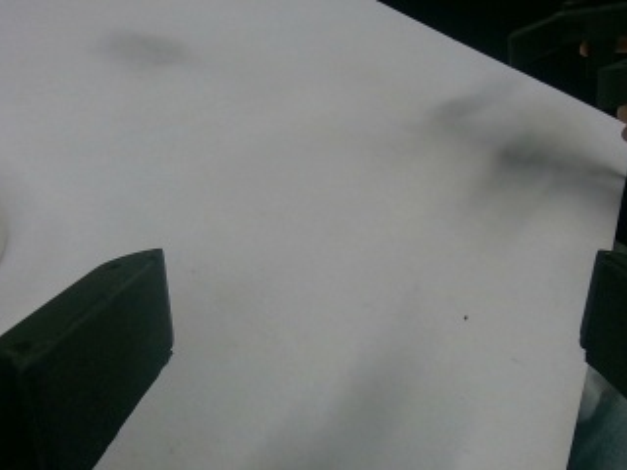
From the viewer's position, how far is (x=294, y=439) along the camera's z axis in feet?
0.479

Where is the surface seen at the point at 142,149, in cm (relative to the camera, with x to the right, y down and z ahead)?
(-9.2, -4.6, 23.5)

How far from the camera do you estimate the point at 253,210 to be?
223mm

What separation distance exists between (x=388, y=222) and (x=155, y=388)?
0.149m

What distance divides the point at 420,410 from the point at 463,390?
24mm

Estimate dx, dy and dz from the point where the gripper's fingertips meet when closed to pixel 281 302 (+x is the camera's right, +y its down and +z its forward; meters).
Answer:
(-0.030, 0.022, 0.073)

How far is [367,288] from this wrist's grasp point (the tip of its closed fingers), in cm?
9.3

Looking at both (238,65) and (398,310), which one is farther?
(238,65)

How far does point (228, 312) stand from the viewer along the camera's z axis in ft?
0.578

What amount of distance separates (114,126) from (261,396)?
0.174 m

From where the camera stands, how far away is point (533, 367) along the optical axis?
0.192 metres

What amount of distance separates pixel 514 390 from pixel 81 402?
17.4 cm

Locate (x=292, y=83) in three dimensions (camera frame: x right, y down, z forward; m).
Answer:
(-0.016, -0.120, 0.336)

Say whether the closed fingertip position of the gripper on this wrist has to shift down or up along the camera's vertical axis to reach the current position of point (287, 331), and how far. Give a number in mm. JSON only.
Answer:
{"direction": "down", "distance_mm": 32}

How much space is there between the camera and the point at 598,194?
0.336 meters

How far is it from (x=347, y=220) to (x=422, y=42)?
354 mm

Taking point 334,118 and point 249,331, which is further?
point 334,118

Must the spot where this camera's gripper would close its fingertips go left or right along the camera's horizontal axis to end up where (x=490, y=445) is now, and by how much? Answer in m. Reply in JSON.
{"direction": "right", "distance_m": 0.053}

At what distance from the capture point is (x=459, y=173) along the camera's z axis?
0.994 feet

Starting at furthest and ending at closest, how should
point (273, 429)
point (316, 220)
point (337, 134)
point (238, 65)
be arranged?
1. point (238, 65)
2. point (337, 134)
3. point (316, 220)
4. point (273, 429)

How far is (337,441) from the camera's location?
0.149 m

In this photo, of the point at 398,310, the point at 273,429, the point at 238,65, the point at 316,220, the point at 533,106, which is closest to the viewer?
the point at 273,429

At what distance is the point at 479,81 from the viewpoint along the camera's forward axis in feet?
1.466

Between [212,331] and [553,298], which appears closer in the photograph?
[212,331]

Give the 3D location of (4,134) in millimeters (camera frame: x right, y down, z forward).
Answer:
(-152, -50, 217)

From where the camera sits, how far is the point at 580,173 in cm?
35.5

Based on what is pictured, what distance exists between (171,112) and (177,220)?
9.4 cm
